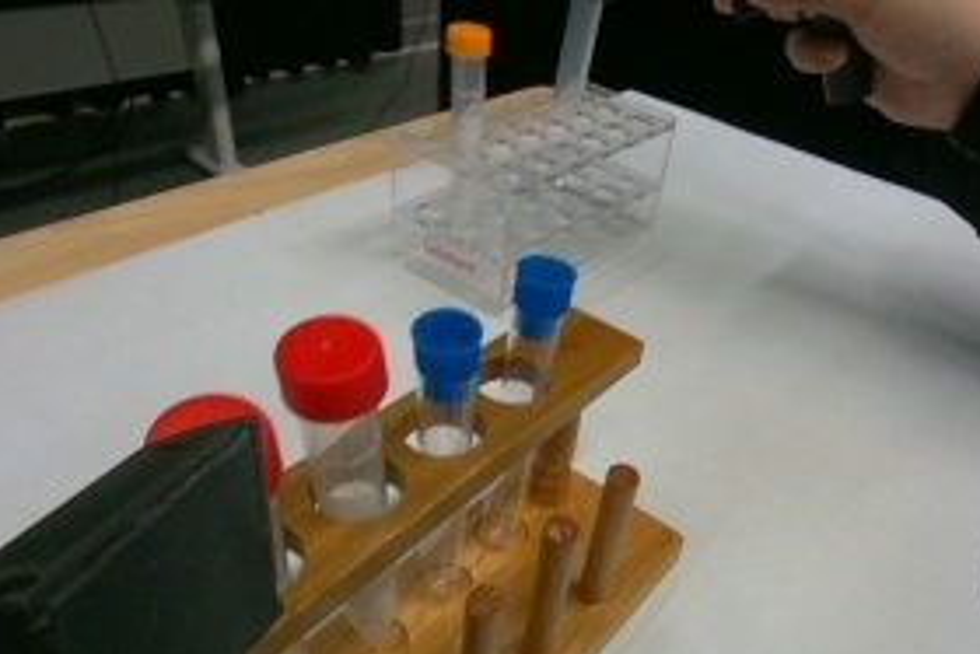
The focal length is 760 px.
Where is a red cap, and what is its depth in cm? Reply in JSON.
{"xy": [330, 351], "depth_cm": 14.7}
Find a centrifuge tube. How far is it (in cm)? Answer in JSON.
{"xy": [544, 281], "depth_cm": 19.8}
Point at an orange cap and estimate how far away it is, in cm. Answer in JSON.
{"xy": [467, 43], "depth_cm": 36.9}
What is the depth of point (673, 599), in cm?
27.4
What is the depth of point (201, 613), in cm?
7.0
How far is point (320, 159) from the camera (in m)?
0.568
